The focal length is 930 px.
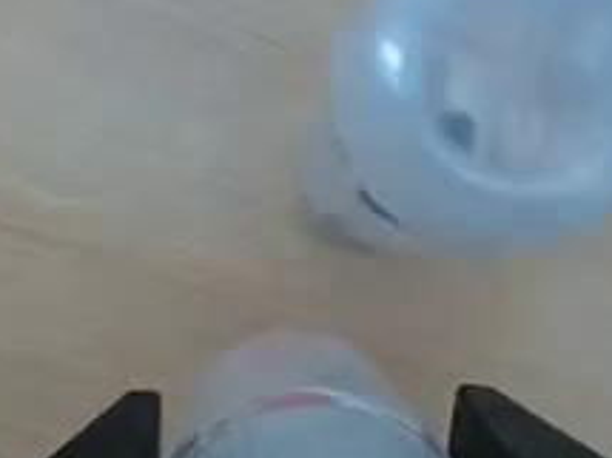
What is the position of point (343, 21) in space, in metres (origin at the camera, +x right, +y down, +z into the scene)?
(0.005, -0.032, 0.147)

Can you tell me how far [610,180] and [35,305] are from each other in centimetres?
8.8

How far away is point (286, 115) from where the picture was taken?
0.480 ft

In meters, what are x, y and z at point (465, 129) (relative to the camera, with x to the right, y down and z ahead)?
(0.016, -0.010, 0.096)

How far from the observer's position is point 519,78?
0.094 meters

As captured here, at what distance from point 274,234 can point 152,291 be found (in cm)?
2.1

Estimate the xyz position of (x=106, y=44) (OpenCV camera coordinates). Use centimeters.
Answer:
(-3.1, -2.9, 14.4)

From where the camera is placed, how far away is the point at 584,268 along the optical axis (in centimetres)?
15.1

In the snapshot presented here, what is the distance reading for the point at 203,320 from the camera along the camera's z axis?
14.5cm

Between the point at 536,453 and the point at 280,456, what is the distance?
2.4 cm

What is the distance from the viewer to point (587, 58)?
94 mm

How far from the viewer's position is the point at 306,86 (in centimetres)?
14.7

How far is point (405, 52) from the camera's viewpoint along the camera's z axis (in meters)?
0.096

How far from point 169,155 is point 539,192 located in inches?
2.63

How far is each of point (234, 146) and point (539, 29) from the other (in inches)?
2.44

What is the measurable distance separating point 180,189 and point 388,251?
0.111 ft

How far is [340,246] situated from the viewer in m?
0.147

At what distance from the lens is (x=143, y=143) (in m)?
0.144
